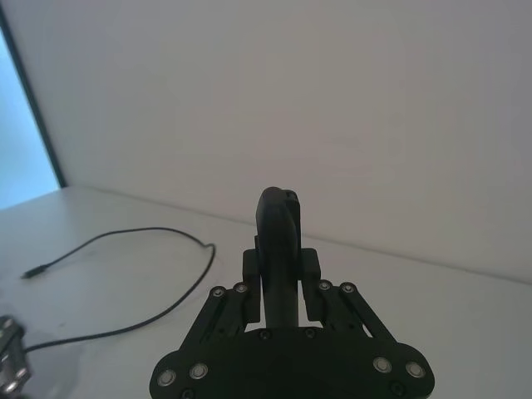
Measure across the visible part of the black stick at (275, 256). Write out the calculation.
True size ≈ 2.1 cm
Edges: (259, 257), (301, 256)
Apparent size = √((301 - 259)² + (257 - 256)²) = 42 px
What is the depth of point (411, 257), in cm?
51.4
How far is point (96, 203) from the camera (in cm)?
78.2
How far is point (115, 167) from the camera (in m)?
0.83
